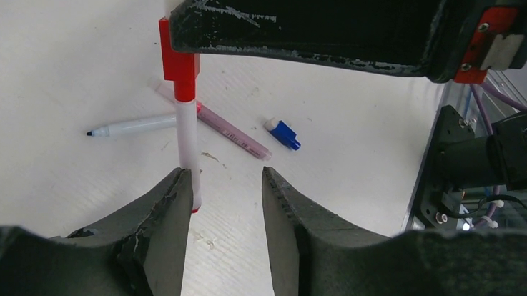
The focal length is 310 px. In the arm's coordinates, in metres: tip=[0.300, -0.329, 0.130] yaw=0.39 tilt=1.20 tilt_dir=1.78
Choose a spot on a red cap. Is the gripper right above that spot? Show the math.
Red cap: at (178, 69)
Going straight down, the gripper lands at: (167, 194)
Gap right in the image ≈ -0.034 m (as if seen from straight overhead; perspective puts the point's pixel right of the landing spot)
Gap up in the image ≈ 0.033 m
Image right, in the arm's axes = (cos(yaw), sin(yaw)) = (cos(0.39), sin(0.39)) = (0.925, 0.380)
Image up, in the arm's axes = (-sin(yaw), cos(yaw)) = (-0.380, 0.925)
Move = gap right × image right + gap up × image up = -0.034 × (0.925, 0.380) + 0.033 × (-0.380, 0.925) = (-0.044, 0.018) m
Target = tip + move = (0.300, -0.329) + (-0.044, 0.018) = (0.256, -0.311) m
Distance to move = √((-0.044)² + 0.018²) = 0.048 m
Lined up (within 0.02 m)? 0.048 ≥ 0.02, so no
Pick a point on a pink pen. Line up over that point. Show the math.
Pink pen: at (233, 133)
Going straight down, the gripper lands at: (167, 194)
Gap right in the image ≈ 0.056 m
Gap up in the image ≈ 0.058 m
Image right, in the arm's axes = (cos(yaw), sin(yaw)) = (cos(0.39), sin(0.39)) = (0.925, 0.380)
Image up, in the arm's axes = (-sin(yaw), cos(yaw)) = (-0.380, 0.925)
Move = gap right × image right + gap up × image up = 0.056 × (0.925, 0.380) + 0.058 × (-0.380, 0.925) = (0.030, 0.075) m
Target = tip + move = (0.300, -0.329) + (0.030, 0.075) = (0.330, -0.254) m
Distance to move = √(0.030² + 0.075²) = 0.081 m
Lined up before moving (within 0.02 m)? 0.081 ≥ 0.02, so no
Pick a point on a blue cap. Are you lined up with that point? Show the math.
Blue cap: at (283, 134)
Going straight down, the gripper lands at: (167, 194)
Gap right in the image ≈ 0.108 m
Gap up in the image ≈ 0.063 m
Image right, in the arm's axes = (cos(yaw), sin(yaw)) = (cos(0.39), sin(0.39)) = (0.925, 0.380)
Image up, in the arm's axes = (-sin(yaw), cos(yaw)) = (-0.380, 0.925)
Move = gap right × image right + gap up × image up = 0.108 × (0.925, 0.380) + 0.063 × (-0.380, 0.925) = (0.076, 0.099) m
Target = tip + move = (0.300, -0.329) + (0.076, 0.099) = (0.376, -0.230) m
Distance to move = √(0.076² + 0.099²) = 0.125 m
Lined up (within 0.02 m)? 0.125 ≥ 0.02, so no
